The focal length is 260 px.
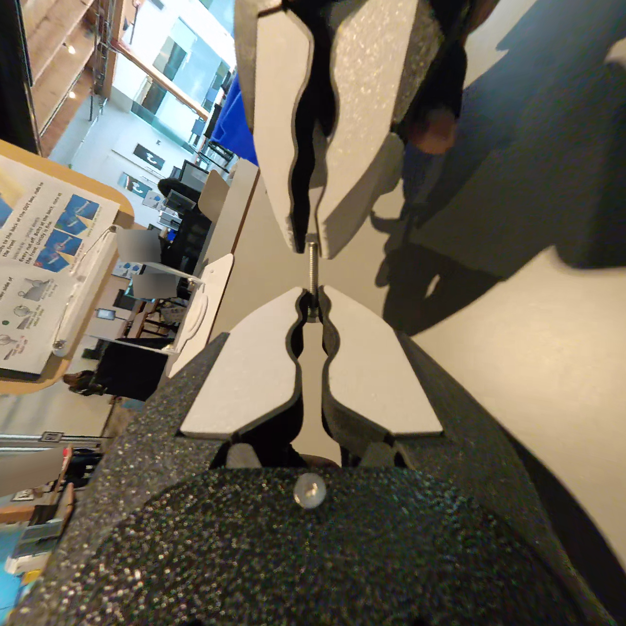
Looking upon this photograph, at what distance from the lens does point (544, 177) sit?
0.446ft

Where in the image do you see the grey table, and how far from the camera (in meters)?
[508,372], 0.119 meters

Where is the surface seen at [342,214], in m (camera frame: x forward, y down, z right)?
(0.109, -0.041, 0.012)

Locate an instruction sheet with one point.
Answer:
[40, 271]

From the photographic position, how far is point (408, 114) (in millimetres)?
90

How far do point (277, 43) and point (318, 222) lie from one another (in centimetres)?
7.0

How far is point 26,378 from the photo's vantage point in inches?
14.21

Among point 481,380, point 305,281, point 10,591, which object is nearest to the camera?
point 481,380

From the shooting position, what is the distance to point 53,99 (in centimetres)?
470.8

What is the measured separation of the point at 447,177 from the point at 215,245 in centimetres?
49.2

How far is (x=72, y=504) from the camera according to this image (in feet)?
9.64

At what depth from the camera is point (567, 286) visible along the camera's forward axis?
0.374ft

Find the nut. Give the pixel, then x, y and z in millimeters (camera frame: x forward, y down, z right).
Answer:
(313,313), at (134, 0, 0)

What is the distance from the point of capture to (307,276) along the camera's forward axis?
264 mm

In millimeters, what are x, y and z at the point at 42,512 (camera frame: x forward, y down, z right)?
(3400, 2581, -3505)

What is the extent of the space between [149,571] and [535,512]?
0.227ft

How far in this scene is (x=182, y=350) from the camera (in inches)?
18.30

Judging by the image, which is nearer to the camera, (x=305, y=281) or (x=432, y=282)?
(x=432, y=282)

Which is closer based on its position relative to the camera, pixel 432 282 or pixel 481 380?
pixel 481 380

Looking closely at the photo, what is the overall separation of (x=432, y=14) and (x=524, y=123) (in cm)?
11.7
